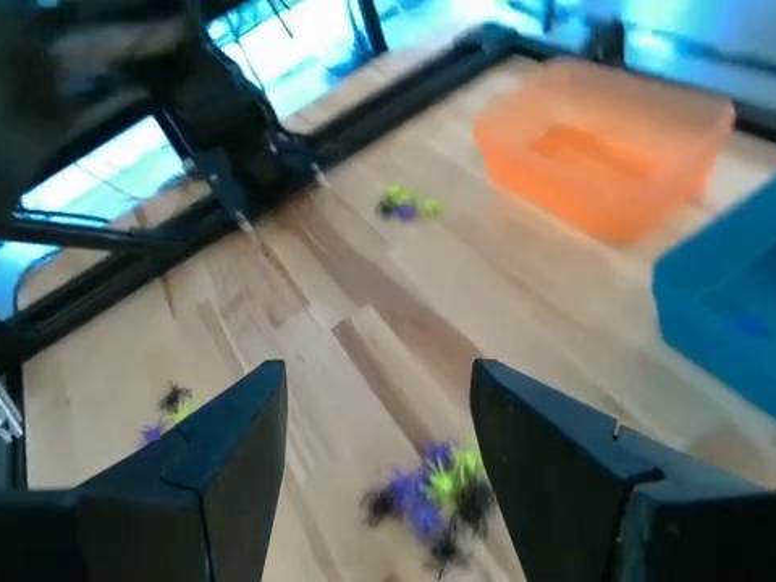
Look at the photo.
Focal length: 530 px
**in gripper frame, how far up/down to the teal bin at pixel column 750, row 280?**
down by 7.2 centimeters

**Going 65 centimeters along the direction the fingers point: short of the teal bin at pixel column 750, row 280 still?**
no

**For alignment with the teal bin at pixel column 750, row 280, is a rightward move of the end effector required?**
yes

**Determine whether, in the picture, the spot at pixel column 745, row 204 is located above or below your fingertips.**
above

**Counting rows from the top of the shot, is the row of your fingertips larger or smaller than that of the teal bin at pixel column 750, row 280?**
larger

